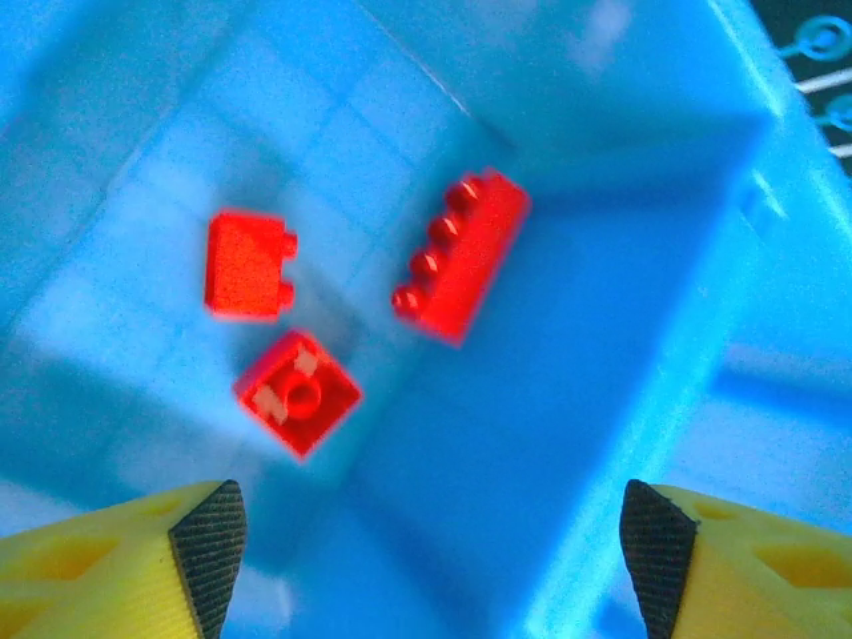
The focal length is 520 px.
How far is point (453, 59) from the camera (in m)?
0.19
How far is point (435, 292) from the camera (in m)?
0.19
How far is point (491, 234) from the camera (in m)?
0.20
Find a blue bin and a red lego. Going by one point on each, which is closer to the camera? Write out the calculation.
Blue bin: pixel (454, 513), depth ≈ 15.5 cm
Red lego: pixel (297, 389), depth ≈ 18.2 cm
Compare the depths: 15.5 < 18.2
Closer: blue bin
